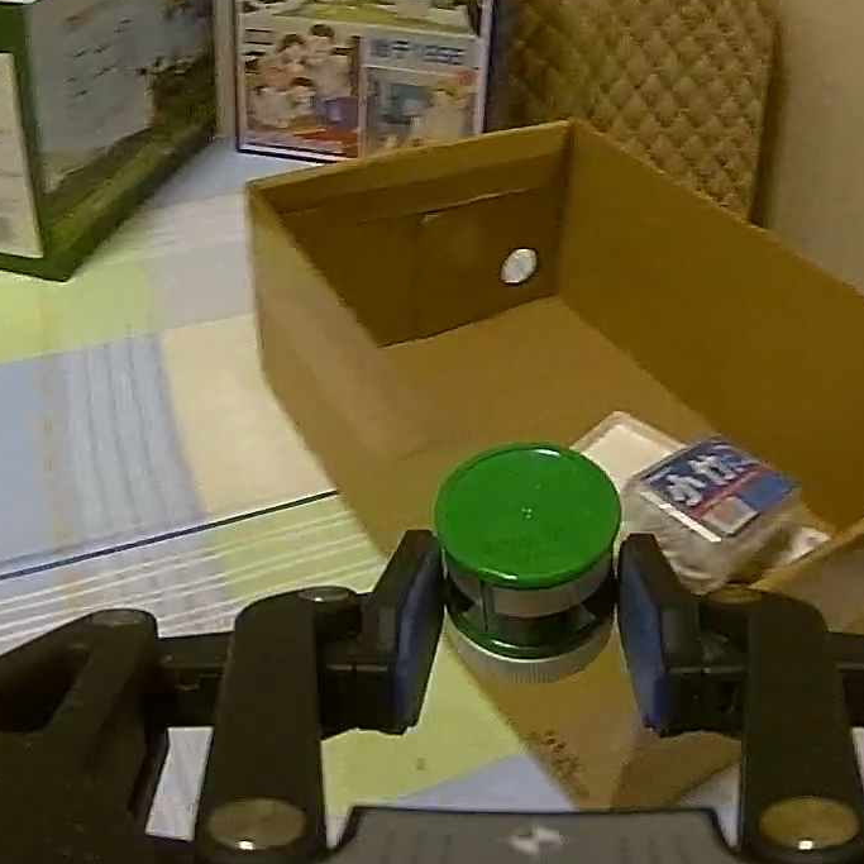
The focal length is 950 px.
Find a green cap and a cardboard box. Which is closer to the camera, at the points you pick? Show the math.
Green cap: at (528, 515), depth ≈ 14.1 cm
Cardboard box: at (63, 65), depth ≈ 54.7 cm
Compare the depths: 14.1 < 54.7
Closer: green cap
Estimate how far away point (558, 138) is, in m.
0.565
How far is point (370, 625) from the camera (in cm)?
11.0
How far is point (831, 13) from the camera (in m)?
0.991
